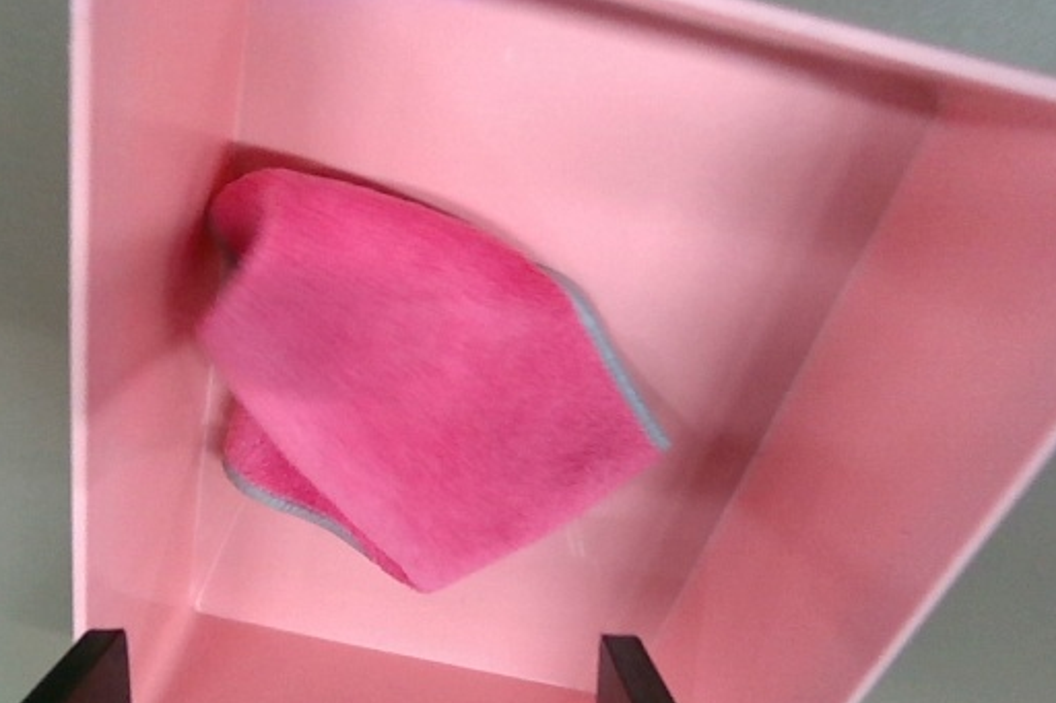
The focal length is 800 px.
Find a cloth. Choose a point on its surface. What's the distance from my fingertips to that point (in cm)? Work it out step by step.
Where the fingertips would meet: at (371, 652), depth: about 16.4 cm
Cloth: at (419, 390), depth: about 28.0 cm
Ahead = object depth - fingertip depth = 28.0 - 16.4 = 11.6 cm
Right of the fingertips: about 0.9 cm
Down from the fingertips: about -5.0 cm
Distance = sqrt(ahead^2 + right^2 + down^2) = sqrt(11.6^2 + 0.9^2 + (-5.0)^2) = 12.7 cm
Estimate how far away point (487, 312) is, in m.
0.271
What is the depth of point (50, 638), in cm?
40.2
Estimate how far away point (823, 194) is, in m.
0.270
